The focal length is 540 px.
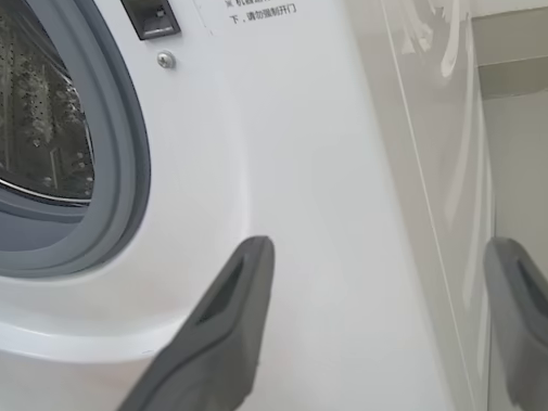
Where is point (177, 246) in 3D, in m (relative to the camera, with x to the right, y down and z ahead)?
(-0.059, 0.025, 0.350)

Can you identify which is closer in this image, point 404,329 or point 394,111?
point 394,111

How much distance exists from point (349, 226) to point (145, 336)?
22.1 cm

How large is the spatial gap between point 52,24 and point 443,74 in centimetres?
24.9

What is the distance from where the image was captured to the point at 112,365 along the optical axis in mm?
436

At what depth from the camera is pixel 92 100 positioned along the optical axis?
28.6 cm

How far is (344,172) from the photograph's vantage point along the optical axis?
24.0 cm

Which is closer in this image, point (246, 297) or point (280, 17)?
point (246, 297)

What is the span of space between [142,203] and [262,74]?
0.474 ft

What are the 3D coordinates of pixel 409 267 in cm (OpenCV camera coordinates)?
(6.9, 3.2, 26.5)

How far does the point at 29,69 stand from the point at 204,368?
66.7 centimetres

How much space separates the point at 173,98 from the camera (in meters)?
0.272

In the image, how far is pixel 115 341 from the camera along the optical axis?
0.435 m

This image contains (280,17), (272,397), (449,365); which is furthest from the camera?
(272,397)

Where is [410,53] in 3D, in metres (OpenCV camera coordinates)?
(0.073, -0.081, 0.271)

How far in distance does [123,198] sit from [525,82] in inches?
30.64

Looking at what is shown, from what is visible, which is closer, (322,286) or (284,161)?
(284,161)

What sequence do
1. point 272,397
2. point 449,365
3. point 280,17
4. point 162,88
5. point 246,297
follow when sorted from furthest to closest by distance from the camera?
1. point 272,397
2. point 449,365
3. point 162,88
4. point 280,17
5. point 246,297

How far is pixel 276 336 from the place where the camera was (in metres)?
0.341

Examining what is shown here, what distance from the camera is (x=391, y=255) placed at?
26.4 centimetres

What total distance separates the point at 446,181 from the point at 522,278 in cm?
28.3

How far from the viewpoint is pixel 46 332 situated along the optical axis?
469mm

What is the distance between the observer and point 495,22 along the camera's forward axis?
94.7 cm
